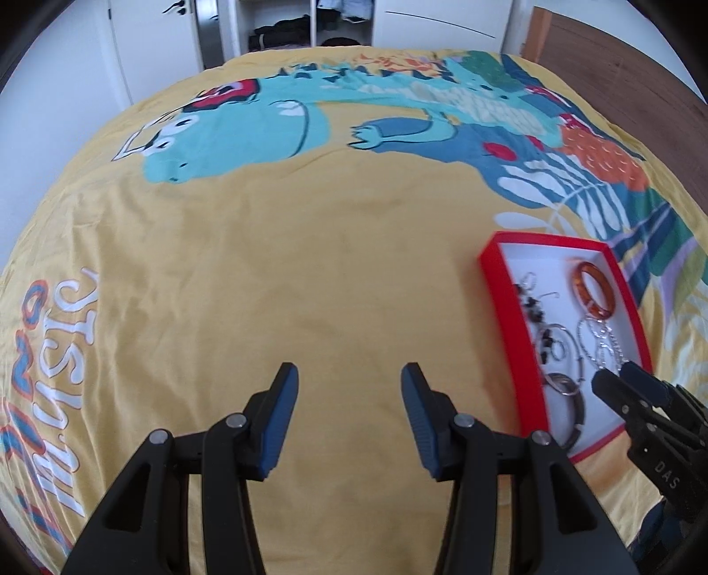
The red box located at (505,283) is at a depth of 0.20 m.
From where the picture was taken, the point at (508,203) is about 0.28 m away.
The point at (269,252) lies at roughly 0.24 m from the camera.
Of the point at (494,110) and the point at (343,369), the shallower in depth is the point at (343,369).
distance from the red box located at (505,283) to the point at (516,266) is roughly 0.06 m
